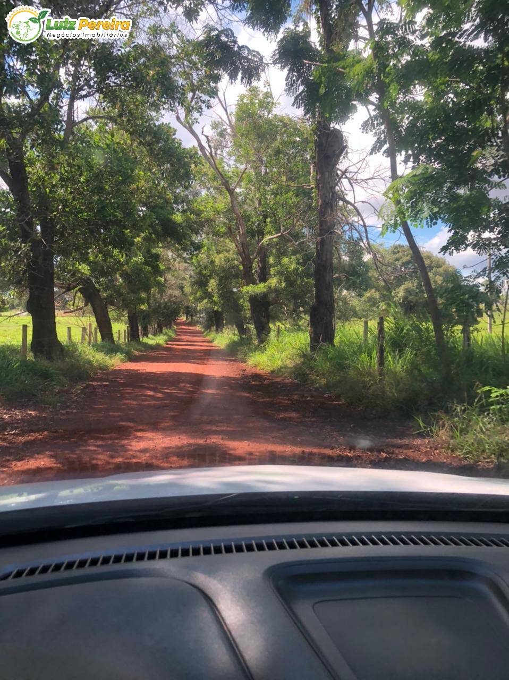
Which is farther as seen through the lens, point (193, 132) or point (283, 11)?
point (193, 132)

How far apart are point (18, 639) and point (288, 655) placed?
1002mm

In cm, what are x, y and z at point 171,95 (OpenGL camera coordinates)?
(-177, 522, -1224)

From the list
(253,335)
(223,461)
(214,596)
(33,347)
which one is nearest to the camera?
(214,596)

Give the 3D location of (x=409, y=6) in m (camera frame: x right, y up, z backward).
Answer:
(2.06, 4.43, -7.61)

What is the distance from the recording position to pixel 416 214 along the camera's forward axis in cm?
828

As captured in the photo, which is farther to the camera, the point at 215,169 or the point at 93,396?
the point at 215,169

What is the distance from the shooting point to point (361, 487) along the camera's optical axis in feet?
11.3

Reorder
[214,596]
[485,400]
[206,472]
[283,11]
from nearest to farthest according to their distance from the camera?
[214,596] → [206,472] → [485,400] → [283,11]

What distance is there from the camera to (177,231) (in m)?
19.9

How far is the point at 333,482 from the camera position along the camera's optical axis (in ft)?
11.9

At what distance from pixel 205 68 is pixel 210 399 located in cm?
747

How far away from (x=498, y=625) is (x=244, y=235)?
21.9m

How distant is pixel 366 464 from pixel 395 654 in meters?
4.71

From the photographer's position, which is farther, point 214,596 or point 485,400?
point 485,400

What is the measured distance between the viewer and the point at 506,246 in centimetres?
855

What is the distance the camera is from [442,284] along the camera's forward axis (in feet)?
32.9

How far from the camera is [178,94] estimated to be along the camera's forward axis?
1252 centimetres

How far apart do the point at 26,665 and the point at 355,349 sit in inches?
449

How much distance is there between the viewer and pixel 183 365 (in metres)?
20.6

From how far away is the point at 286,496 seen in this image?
10.6ft

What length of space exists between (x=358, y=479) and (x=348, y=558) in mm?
1075

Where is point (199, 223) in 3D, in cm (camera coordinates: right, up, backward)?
(-245, 519, -2553)
